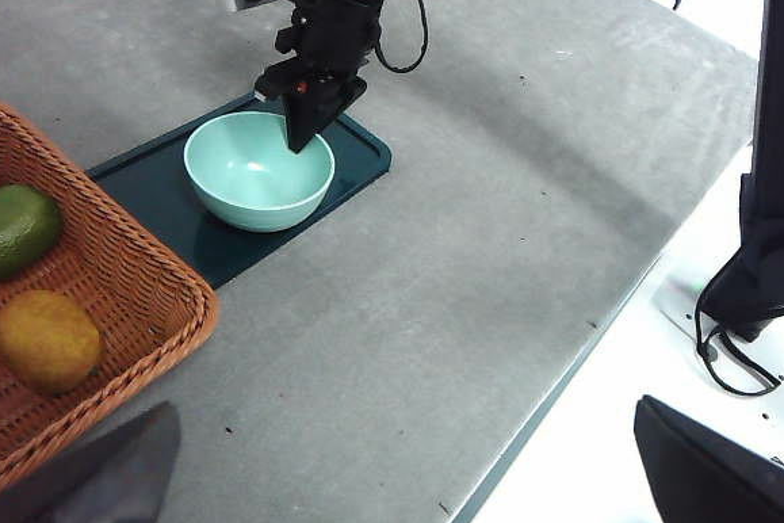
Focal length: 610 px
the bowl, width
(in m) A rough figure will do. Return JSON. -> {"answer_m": 0.12}
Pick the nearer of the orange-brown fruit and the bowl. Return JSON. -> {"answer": "orange-brown fruit"}
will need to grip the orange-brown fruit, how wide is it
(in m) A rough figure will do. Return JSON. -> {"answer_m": 0.07}
